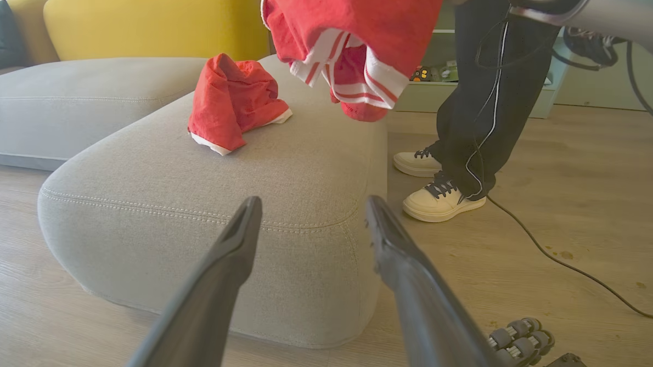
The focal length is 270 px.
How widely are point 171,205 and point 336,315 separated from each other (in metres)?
0.267

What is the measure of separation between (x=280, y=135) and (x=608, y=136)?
167.7cm

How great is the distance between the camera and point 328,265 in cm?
33.4

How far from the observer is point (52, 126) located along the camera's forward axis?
80.9 centimetres

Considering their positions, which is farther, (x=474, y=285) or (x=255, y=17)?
(x=255, y=17)

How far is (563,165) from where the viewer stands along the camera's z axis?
41.73 inches

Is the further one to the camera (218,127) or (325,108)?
(325,108)

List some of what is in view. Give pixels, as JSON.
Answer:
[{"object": "clothing", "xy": [356, 26]}]

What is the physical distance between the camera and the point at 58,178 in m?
0.403

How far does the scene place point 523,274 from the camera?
0.673 m

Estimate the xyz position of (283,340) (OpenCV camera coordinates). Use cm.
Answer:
(-6.7, 24.4, 42.2)

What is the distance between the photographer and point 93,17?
1.125m

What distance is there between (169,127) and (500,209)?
0.946m

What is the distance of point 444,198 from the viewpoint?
807mm

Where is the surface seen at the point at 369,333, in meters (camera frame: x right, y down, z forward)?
(0.087, 0.306, 0.555)

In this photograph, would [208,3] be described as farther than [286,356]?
Yes

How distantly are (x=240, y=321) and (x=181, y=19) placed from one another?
1.192 meters

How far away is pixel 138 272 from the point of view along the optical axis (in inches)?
15.44
